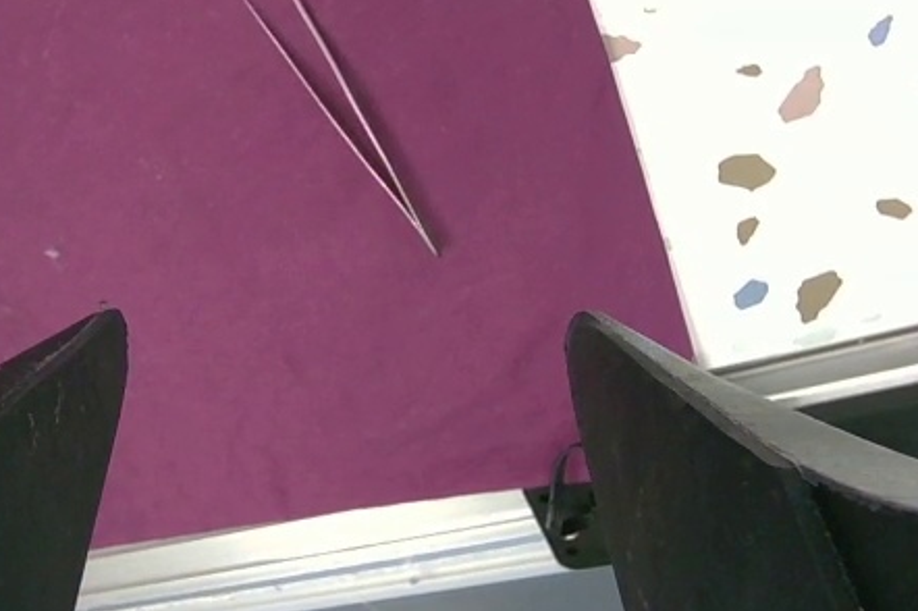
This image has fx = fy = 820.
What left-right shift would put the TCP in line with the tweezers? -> 1.5 cm right
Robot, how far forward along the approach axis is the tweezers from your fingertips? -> 15.3 cm
